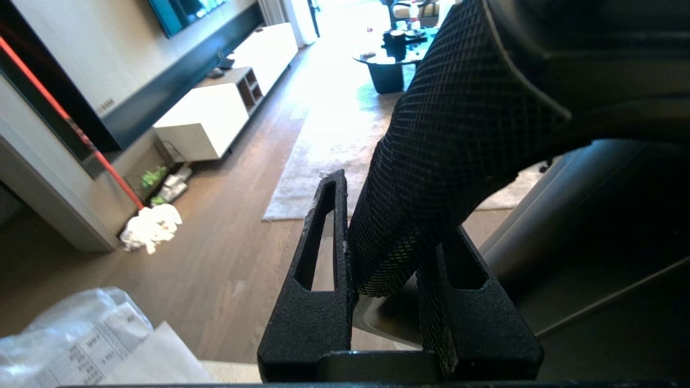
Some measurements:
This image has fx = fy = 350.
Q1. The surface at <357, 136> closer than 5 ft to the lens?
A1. No.

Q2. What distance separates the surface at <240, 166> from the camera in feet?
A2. 8.7

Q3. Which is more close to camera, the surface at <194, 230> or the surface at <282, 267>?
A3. surface at <282, 267>

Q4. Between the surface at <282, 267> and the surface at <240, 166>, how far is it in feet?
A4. 3.8

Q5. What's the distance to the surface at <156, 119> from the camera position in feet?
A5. 8.5

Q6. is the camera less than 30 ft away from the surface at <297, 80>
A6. Yes.

